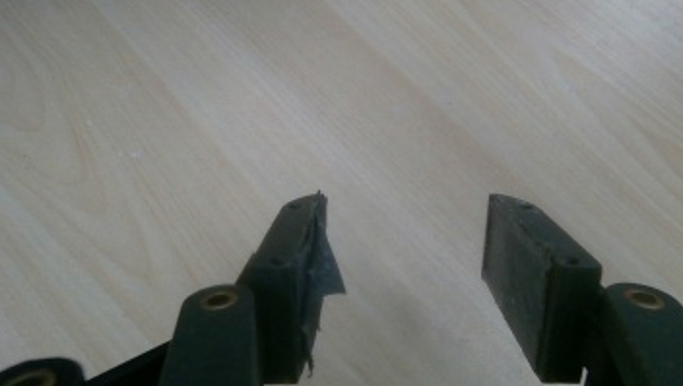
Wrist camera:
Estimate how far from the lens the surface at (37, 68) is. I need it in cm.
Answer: 17.8 centimeters
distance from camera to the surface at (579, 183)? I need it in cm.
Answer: 17.0 centimeters
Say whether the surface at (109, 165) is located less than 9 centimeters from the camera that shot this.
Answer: no
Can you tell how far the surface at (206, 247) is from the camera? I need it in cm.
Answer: 15.6 centimeters
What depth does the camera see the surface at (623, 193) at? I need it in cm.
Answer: 16.9 centimeters
